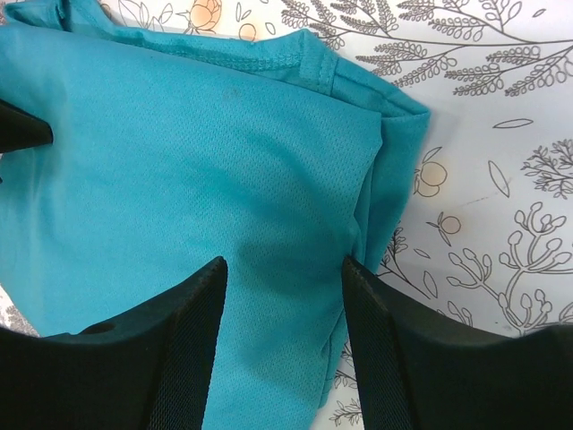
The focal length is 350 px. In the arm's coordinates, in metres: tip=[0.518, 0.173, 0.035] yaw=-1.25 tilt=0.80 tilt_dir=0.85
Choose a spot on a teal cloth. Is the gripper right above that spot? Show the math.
Teal cloth: at (265, 156)
Where the gripper would land: (284, 263)
Gap right in the image: about -0.006 m
Gap up in the image: about 0.044 m
Image right, in the arm's axes = (cos(yaw), sin(yaw)) = (cos(-1.25), sin(-1.25)) = (0.315, -0.949)
Image up, in the arm's axes = (-sin(yaw), cos(yaw)) = (0.949, 0.315)
Move = gap right * image right + gap up * image up = -0.006 * (0.315, -0.949) + 0.044 * (0.949, 0.315) = (0.040, 0.020) m
Target = tip + move = (0.518, 0.173) + (0.040, 0.020) = (0.558, 0.193) m
Length of the move = sqrt(0.040^2 + 0.020^2) = 0.045 m
Lined up (within 0.02 m)? 0.045 >= 0.02, so no
